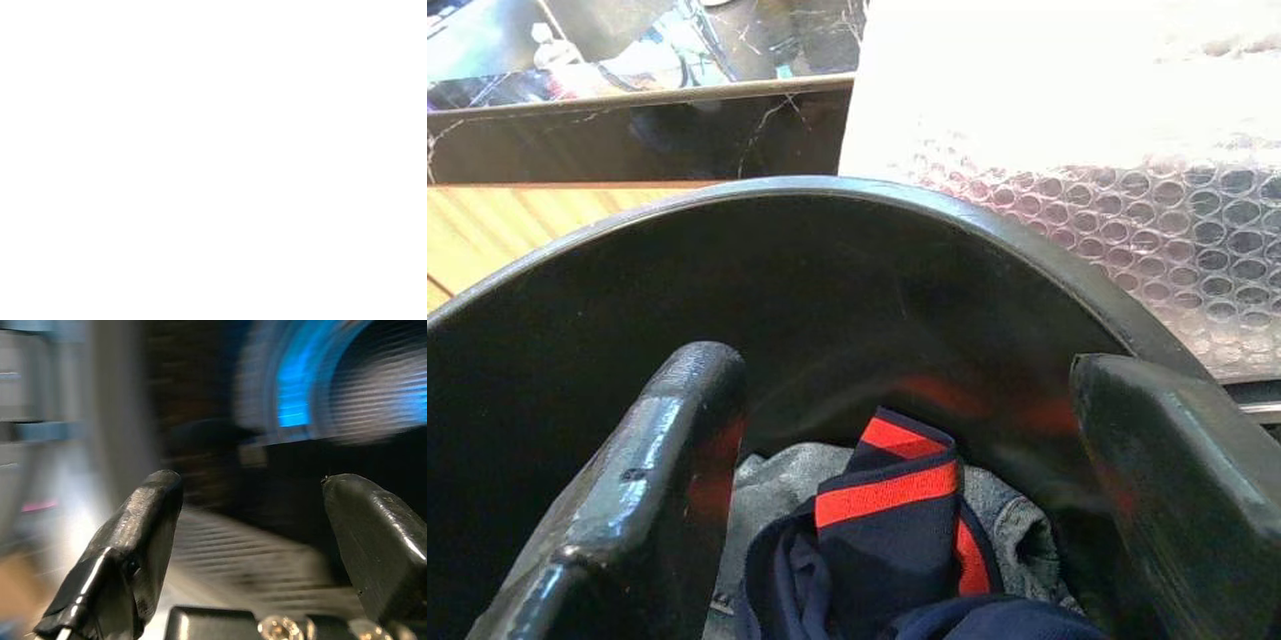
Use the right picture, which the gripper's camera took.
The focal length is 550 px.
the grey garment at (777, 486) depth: 27.1 cm
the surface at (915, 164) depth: 18.8 cm
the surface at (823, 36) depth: 41.2 cm
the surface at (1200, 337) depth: 16.4 cm
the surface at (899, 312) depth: 19.8 cm
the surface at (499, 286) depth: 19.4 cm
